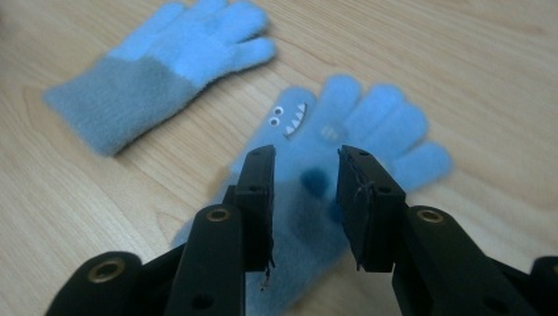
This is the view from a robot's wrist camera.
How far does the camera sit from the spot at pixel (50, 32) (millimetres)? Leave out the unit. 198
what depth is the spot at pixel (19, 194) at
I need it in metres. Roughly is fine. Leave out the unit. 0.15
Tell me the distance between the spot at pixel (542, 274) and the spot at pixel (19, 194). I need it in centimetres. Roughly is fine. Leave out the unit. 21
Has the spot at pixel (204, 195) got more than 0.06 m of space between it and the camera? Yep.
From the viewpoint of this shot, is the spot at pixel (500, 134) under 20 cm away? Yep.
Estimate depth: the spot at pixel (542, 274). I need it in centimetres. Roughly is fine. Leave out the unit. 6
